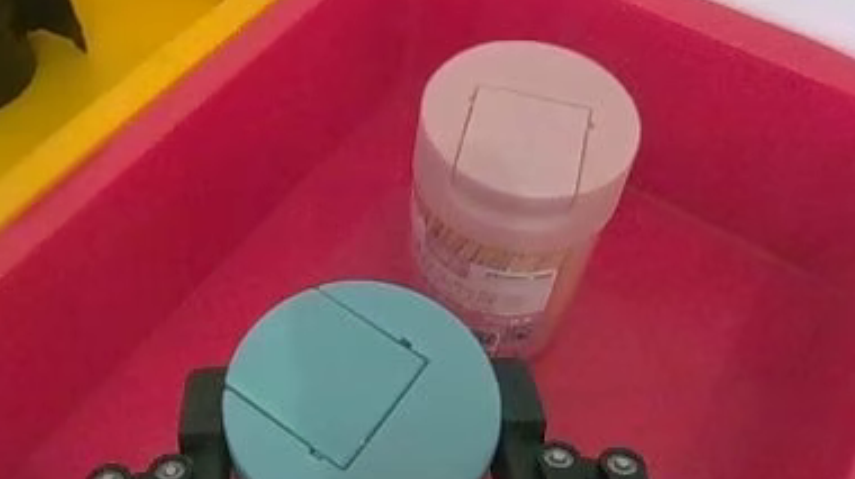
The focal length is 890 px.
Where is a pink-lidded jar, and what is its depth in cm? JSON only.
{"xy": [523, 169], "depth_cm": 19.1}
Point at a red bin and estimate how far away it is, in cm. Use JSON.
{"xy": [680, 46], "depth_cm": 24.5}
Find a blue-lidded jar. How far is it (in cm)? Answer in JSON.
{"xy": [356, 392], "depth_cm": 15.2}
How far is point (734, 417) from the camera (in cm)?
23.9
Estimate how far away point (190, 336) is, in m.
0.26
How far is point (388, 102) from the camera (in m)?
0.31
